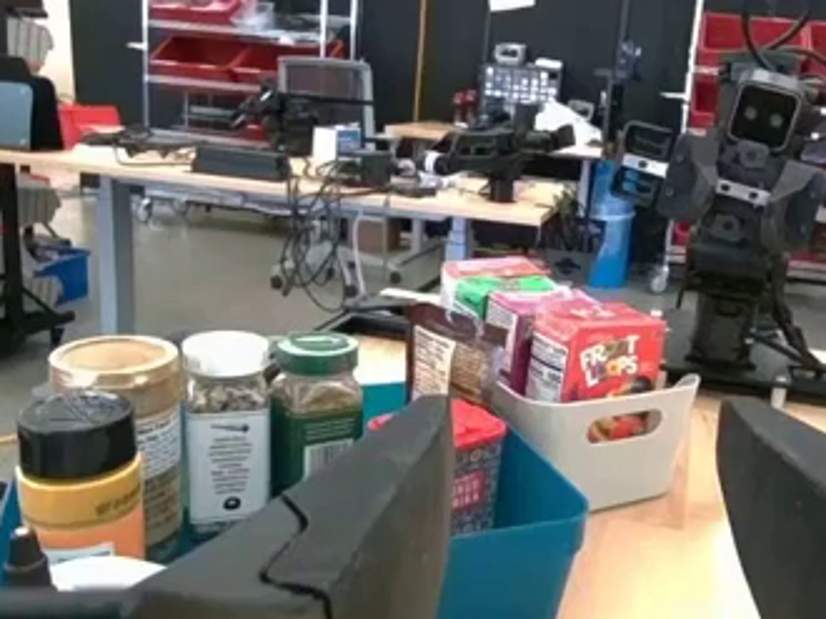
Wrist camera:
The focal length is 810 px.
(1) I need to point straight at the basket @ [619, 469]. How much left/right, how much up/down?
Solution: Right: 5.3cm; down: 22.0cm
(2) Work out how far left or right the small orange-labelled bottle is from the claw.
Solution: Left: 18.7cm
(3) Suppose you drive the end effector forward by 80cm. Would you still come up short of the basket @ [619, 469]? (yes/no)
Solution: No
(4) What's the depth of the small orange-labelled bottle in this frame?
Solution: 32.4cm
